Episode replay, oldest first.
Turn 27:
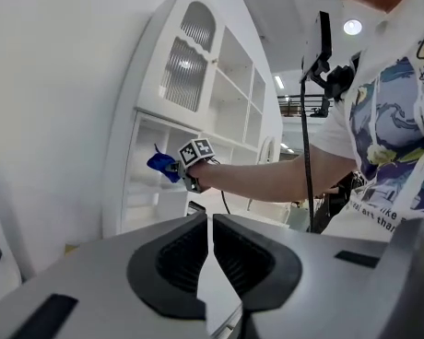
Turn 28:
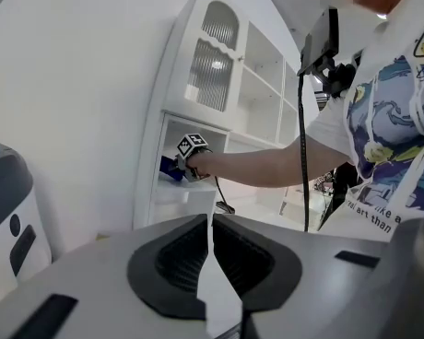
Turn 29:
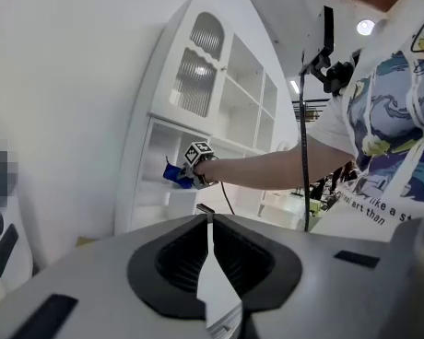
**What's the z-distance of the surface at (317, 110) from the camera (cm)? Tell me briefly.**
I'd estimate 358.1 centimetres.

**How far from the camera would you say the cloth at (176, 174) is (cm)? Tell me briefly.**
It's about 57.8 centimetres away.

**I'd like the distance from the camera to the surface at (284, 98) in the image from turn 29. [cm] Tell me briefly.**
That's 174.6 centimetres.

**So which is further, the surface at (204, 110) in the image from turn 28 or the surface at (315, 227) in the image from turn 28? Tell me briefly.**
Looks like the surface at (315, 227) in the image from turn 28.

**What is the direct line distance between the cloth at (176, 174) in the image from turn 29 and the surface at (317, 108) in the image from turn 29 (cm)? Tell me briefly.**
Straight line: 501.2 centimetres.

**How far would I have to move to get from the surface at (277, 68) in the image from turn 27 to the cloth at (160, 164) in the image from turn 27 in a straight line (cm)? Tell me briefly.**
My estimate is 523.4 centimetres.

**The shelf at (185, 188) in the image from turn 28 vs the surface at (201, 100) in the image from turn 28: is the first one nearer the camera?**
Nope.

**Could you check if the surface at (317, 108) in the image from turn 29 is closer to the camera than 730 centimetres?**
Yep.

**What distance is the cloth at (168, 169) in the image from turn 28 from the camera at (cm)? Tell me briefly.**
The cloth at (168, 169) in the image from turn 28 sits about 55.2 centimetres away.

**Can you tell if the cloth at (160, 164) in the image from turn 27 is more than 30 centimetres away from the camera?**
Yep.

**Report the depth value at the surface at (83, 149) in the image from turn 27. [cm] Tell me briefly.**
Approximately 40.1 centimetres.

